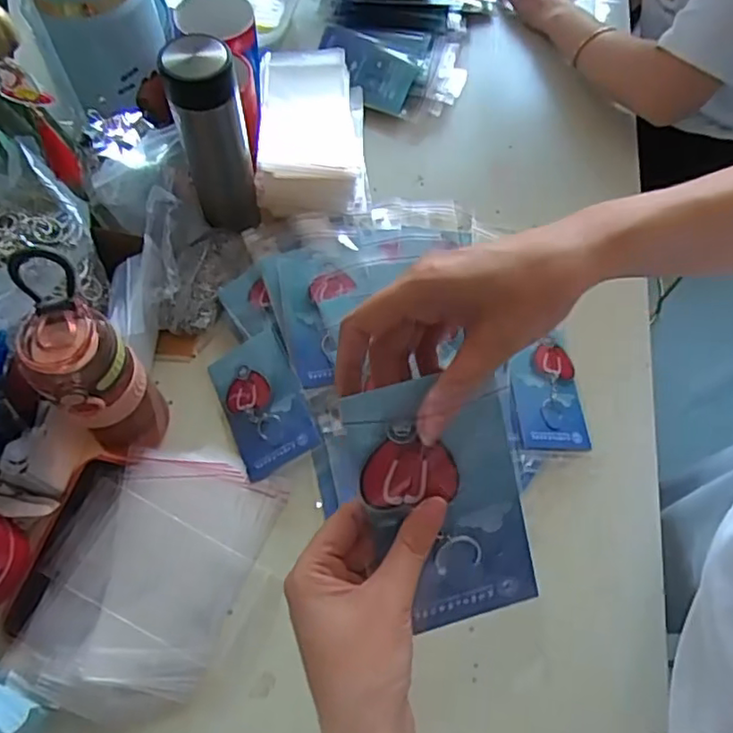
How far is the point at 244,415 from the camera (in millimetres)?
614

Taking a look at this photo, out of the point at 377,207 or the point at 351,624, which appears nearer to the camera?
the point at 351,624

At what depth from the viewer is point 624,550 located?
0.585 metres

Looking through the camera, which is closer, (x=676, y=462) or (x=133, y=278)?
(x=133, y=278)

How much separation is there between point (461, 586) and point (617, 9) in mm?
1037

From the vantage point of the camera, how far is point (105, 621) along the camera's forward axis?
1.697 feet

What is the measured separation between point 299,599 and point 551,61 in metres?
0.937

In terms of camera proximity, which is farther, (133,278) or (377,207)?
(377,207)

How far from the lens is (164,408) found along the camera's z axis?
616 mm

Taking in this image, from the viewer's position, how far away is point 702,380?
69.5cm

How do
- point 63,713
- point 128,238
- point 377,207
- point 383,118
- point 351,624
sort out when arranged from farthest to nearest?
point 383,118, point 377,207, point 128,238, point 63,713, point 351,624

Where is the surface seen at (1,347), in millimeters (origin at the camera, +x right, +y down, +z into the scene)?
(-297, -16, 505)

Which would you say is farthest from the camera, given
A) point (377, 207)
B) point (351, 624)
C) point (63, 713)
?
point (377, 207)

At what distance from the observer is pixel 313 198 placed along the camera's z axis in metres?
0.685

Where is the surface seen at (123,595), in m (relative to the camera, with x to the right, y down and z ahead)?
(-0.206, 0.195, 0.529)

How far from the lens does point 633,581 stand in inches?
22.45

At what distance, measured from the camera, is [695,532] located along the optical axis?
557 mm

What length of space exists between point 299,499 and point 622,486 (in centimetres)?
31.7

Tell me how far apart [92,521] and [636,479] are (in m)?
0.514

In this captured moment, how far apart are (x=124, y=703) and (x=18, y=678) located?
86 mm

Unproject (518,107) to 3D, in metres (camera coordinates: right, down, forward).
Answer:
(0.215, -0.365, 0.877)

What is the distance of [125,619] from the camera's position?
0.520m

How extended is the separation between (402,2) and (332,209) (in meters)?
0.364
